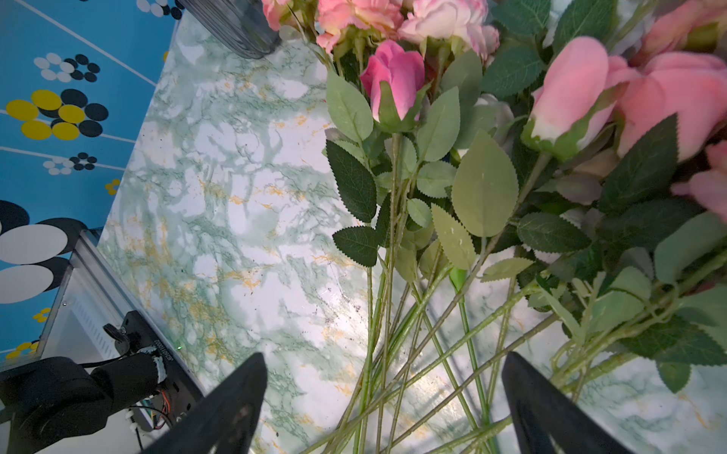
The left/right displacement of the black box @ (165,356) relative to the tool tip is 315 mm left.
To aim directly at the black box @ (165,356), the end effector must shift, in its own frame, down.
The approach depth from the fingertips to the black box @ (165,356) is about 187 mm.
